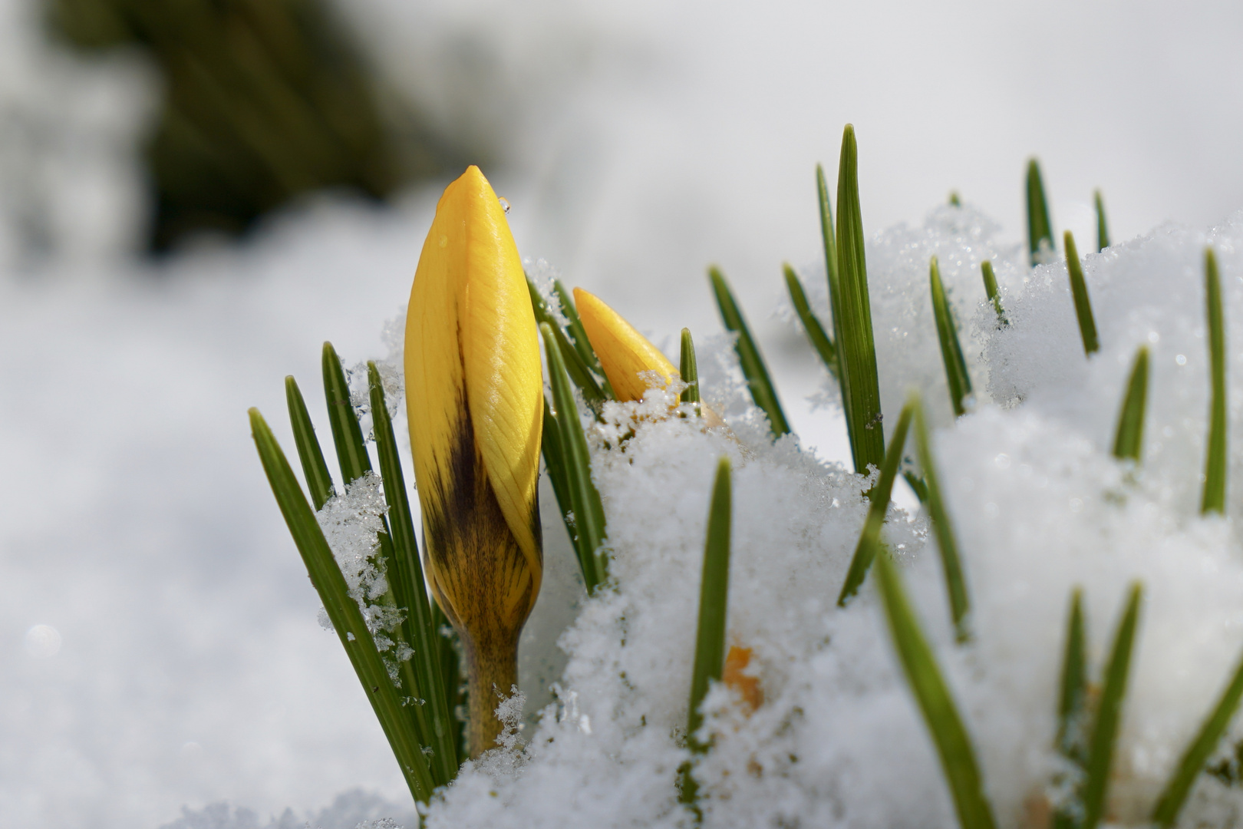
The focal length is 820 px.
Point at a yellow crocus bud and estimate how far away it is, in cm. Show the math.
Pixel: (475, 435)
Opposite edges: (470, 166), (490, 744)
Apparent span = √((490 − 470)² + (744 − 166)²) = 578 px
Actual span ≈ 5.0 cm
Depth = focal length × actual span / apparent span = 820 × 5.0 / 578 = 7.1 cm
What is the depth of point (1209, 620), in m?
0.05
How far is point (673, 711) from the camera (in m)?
0.06
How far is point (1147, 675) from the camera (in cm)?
4.6
